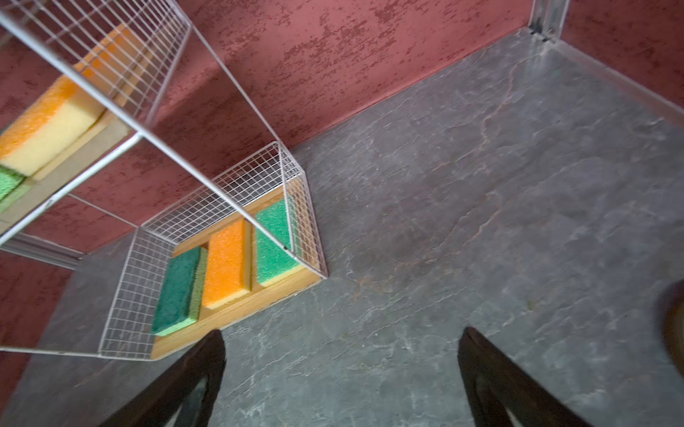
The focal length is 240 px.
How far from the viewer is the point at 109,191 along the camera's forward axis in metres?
0.536

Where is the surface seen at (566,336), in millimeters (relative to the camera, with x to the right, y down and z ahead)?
(192, 101, 201)

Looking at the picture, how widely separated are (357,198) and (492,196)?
6.77 inches

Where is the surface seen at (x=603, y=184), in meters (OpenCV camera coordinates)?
(0.269, -0.022, 0.242)

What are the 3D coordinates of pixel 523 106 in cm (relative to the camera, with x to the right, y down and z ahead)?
(24.8, -12.6, 32.1)

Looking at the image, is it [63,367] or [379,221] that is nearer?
[379,221]

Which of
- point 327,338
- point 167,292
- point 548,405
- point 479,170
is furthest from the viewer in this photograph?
point 167,292

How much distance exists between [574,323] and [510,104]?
26.1cm

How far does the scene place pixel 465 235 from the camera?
0.273 metres

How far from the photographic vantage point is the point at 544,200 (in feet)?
0.843

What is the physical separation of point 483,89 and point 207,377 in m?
0.444

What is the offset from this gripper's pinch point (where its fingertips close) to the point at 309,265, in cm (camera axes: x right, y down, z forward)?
(-3.2, 1.3, 18.4)

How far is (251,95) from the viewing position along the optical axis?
1.392 feet

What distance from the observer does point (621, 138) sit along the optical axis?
0.255 metres

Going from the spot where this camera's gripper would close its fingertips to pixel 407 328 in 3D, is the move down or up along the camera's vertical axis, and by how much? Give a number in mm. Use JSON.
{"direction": "down", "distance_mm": 69}

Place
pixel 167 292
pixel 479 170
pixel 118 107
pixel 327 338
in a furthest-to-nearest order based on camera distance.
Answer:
pixel 167 292 → pixel 479 170 → pixel 327 338 → pixel 118 107

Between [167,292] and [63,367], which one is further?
[63,367]

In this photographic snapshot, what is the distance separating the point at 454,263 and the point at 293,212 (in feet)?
0.656

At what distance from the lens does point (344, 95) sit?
1.498ft

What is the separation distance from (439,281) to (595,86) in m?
0.300

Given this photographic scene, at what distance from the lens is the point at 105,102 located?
0.381 feet

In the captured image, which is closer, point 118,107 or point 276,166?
point 118,107

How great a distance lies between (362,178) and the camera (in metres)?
0.376

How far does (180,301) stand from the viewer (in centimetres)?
36.4

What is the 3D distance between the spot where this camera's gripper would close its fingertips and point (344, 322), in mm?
202

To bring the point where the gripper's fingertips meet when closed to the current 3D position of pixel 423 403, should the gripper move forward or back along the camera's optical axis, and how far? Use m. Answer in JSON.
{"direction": "forward", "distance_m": 0.123}

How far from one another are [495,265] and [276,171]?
1.238 ft
